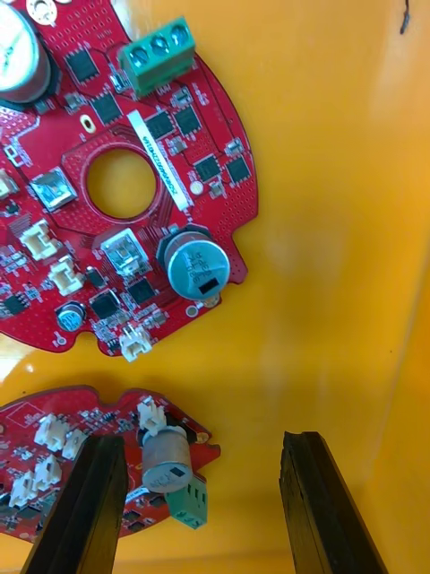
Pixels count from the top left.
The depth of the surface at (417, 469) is 5.0in.
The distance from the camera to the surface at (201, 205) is 4.0in.
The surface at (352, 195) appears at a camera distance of 4.3in.
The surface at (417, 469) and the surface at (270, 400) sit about 2.3in from each other.
